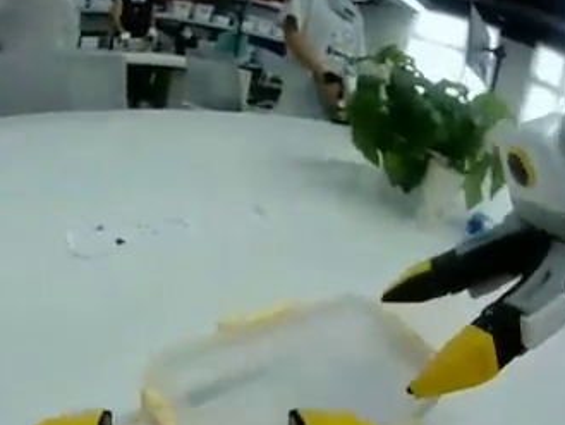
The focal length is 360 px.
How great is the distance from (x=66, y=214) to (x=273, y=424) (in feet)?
1.081

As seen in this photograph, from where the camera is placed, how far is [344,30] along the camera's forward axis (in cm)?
146.8

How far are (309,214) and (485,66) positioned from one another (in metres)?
2.044

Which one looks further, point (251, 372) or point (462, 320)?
point (462, 320)

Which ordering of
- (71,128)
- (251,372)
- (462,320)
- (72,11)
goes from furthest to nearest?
(72,11)
(71,128)
(462,320)
(251,372)

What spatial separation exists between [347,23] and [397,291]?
1.526m

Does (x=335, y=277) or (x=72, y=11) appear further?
(x=72, y=11)

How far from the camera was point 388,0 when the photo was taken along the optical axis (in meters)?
4.790

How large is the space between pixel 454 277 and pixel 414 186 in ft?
1.474

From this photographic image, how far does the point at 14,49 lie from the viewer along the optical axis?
141.4 centimetres

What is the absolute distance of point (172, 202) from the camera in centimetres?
46.9

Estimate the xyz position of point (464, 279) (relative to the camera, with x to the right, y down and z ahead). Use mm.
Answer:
(136, 45, 241)

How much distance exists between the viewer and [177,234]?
0.401 m

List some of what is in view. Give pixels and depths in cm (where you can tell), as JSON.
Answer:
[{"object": "clear plastic container", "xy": [303, 367]}, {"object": "potted plant", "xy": [425, 123], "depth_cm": 58.4}]

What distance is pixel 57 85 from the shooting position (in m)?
0.764

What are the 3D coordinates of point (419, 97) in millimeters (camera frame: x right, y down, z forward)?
(248, -201, 589)

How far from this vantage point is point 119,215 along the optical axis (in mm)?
405

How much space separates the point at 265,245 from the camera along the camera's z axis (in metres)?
0.436
